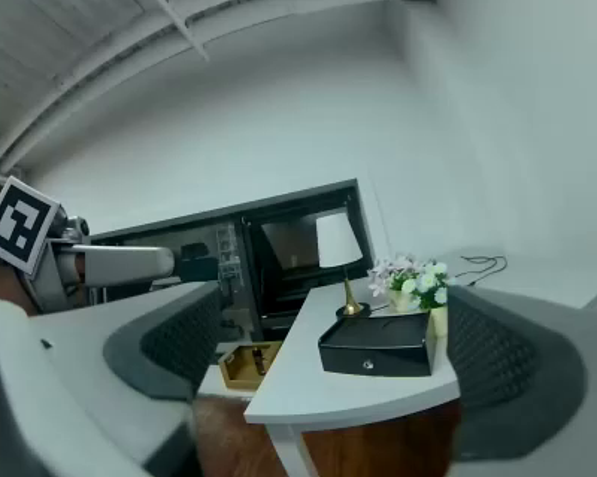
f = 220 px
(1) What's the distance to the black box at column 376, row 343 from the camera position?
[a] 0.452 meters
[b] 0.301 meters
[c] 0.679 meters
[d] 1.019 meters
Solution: [a] 0.452 meters
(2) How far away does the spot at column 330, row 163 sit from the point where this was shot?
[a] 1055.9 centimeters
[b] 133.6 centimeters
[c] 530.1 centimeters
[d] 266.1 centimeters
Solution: [b] 133.6 centimeters
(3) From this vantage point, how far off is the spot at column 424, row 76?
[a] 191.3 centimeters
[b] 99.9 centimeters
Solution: [b] 99.9 centimeters
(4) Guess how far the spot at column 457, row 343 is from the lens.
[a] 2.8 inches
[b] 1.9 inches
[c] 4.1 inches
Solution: [a] 2.8 inches
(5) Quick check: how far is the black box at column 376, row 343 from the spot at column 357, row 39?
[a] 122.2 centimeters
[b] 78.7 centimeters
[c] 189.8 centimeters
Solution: [c] 189.8 centimeters
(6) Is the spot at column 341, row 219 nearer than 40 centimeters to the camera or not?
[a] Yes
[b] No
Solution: [b] No
